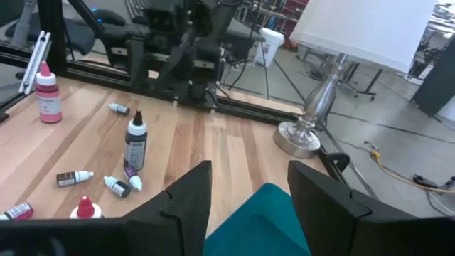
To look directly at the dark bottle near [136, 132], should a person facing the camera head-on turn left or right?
Right.
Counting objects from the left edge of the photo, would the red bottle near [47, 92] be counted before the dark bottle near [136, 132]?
Yes.
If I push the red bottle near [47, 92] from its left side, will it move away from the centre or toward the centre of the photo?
Toward the centre.
